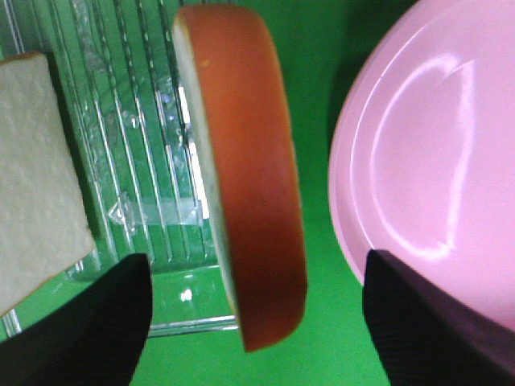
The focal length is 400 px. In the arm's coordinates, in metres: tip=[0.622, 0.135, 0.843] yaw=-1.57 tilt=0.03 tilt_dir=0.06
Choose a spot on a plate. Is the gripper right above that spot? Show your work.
Plate: at (422, 160)
Going straight down, the gripper lands at: (255, 279)
Gap right in the image ≈ 0.091 m
Gap up in the image ≈ 0.009 m
Image right, in the arm's axes = (cos(yaw), sin(yaw)) = (cos(-1.57), sin(-1.57)) = (0.001, -1.000)
Image up, in the arm's axes = (-sin(yaw), cos(yaw)) = (1.000, 0.001)
Move = gap right × image right + gap up × image up = 0.091 × (0.001, -1.000) + 0.009 × (1.000, 0.001) = (0.009, -0.091) m
Target = tip + move = (0.622, 0.135) + (0.009, -0.091) = (0.631, 0.044) m
Distance to move = √(0.009² + (-0.091)²) = 0.091 m
Lined up (within 0.02 m)? 0.091 ≥ 0.02, so no
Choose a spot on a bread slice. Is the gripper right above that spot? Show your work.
Bread slice: at (45, 235)
Going straight down, the gripper lands at: (255, 279)
Gap right in the image ≈ -0.098 m
Gap up in the image ≈ -0.022 m (measured parallel to the ground, though from here the point appears above the landing spot)
Image right, in the arm's axes = (cos(yaw), sin(yaw)) = (cos(-1.57), sin(-1.57)) = (0.001, -1.000)
Image up, in the arm's axes = (-sin(yaw), cos(yaw)) = (1.000, 0.001)
Move = gap right × image right + gap up × image up = -0.098 × (0.001, -1.000) + (-0.022) × (1.000, 0.001) = (-0.022, 0.098) m
Target = tip + move = (0.622, 0.135) + (-0.022, 0.098) = (0.600, 0.233) m
Distance to move = √((-0.022)² + 0.098²) = 0.100 m
Lined up (within 0.02 m)? 0.100 ≥ 0.02, so no
